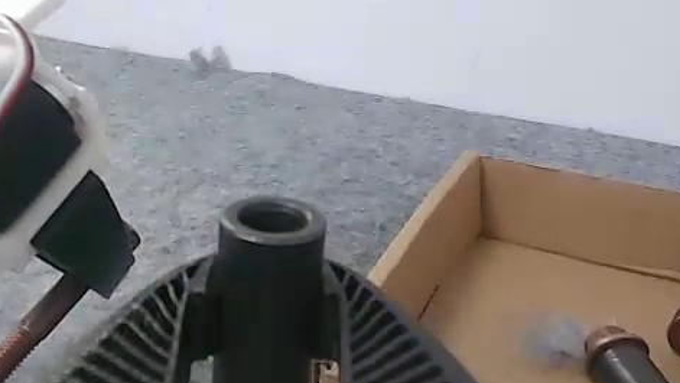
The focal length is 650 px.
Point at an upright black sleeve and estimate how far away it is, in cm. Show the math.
Location: (266, 321)
Opposite edges: (211, 306), (322, 306)
Span in pixels = 322 - 211 = 111 px
Physical span ≈ 1.9 cm
Depth = focal length × physical span / span in pixels = 650 × 1.9 / 111 = 11.1 cm
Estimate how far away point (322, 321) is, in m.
0.11
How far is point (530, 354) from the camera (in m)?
0.22
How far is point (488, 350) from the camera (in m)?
0.22
